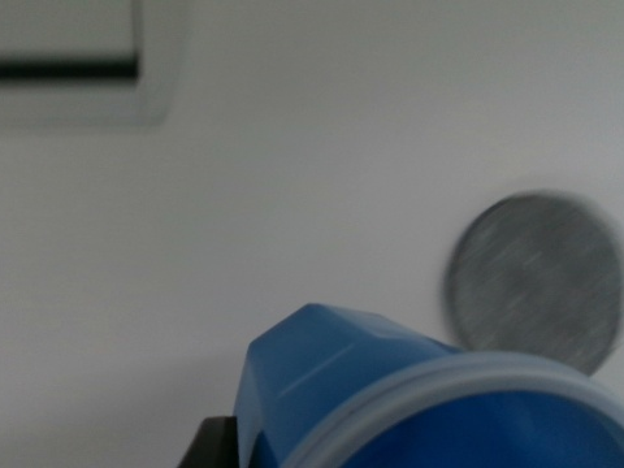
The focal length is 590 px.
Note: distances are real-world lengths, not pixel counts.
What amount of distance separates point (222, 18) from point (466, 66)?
10.4 centimetres

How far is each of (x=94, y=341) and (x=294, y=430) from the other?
0.309ft

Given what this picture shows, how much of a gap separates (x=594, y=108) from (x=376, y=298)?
0.416ft

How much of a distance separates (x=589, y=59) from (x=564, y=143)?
38mm

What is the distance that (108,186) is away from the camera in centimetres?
22.2

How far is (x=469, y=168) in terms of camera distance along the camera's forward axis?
0.253m

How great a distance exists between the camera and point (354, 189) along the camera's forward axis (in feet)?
0.799

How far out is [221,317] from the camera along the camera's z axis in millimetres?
228

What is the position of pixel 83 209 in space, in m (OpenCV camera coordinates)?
(-0.086, -0.009, 0.219)

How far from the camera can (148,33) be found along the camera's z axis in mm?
228

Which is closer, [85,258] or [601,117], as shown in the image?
[85,258]

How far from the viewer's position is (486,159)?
255 millimetres

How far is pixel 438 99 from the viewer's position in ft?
0.826

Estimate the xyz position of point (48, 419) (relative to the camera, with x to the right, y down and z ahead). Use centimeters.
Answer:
(-9.8, 6.9, 21.4)

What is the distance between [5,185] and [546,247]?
0.722 feet

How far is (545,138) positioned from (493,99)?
0.028m

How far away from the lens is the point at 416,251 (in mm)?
248

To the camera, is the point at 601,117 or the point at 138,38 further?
the point at 601,117

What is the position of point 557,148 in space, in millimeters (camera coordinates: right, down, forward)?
(105, -37, 260)

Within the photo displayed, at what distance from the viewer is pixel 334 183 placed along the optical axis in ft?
0.794

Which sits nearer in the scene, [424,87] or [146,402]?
[146,402]
